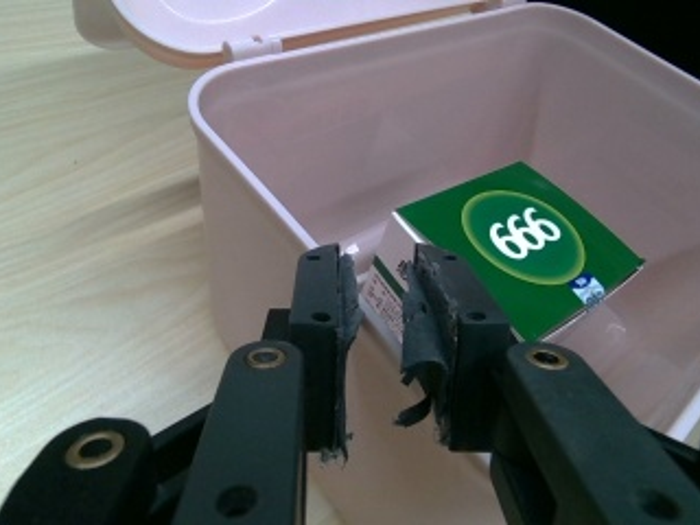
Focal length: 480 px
Query: Which one is farther, camera-wise: the point at column 226, row 217 or the carton at column 517, row 248?
Result: The carton at column 517, row 248 lies farther out.
Query: Give the depth of the point at column 276, row 103 relative to the camera.
Result: It's 17.7 centimeters away.
Query: camera to the point at column 366, row 252 distance pls
Result: Close to 27.7 centimeters.
Query: Let me know whether the point at column 99, row 90 is farther from the camera than 80 centimeters. (Y/N)
Result: N
